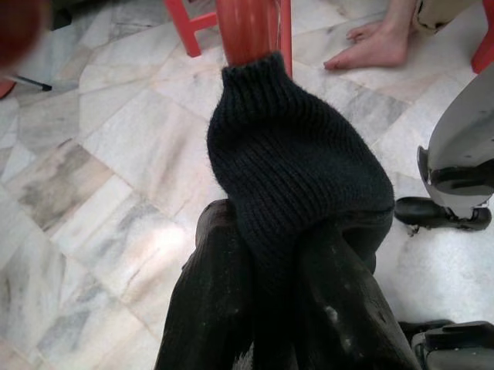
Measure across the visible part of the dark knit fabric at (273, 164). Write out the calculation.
True size ≈ 3.3 cm
Edge pixels: (229, 197), (342, 116)
Size in pixels = √((342 - 229)² + (197 - 116)²) = 139 px
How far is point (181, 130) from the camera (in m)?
1.00
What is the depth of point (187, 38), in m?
1.05
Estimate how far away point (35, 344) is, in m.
0.89
